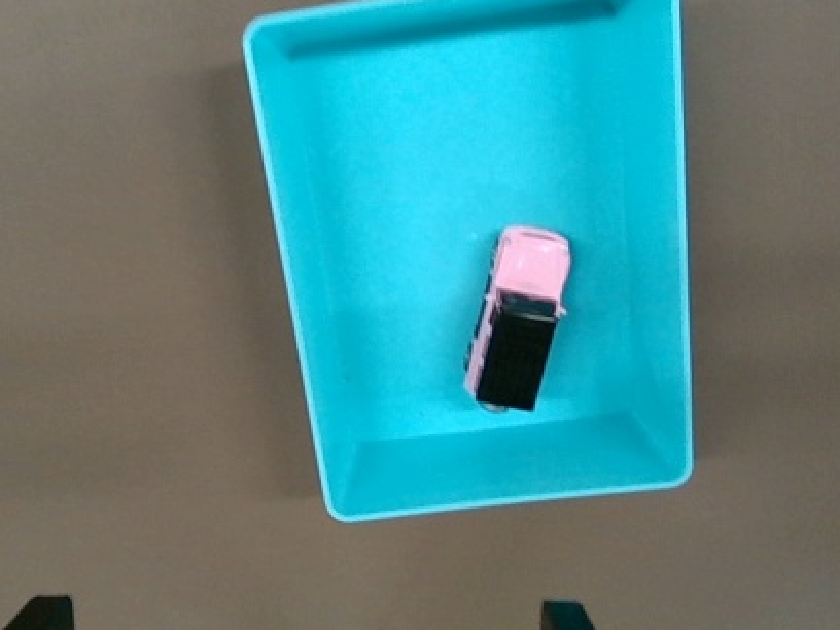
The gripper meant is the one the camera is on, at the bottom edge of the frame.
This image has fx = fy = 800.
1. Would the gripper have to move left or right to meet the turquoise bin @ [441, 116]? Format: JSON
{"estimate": "right"}
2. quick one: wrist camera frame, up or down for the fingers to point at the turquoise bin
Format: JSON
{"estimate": "up"}
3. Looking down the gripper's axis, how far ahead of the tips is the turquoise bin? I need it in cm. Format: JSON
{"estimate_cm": 40.3}
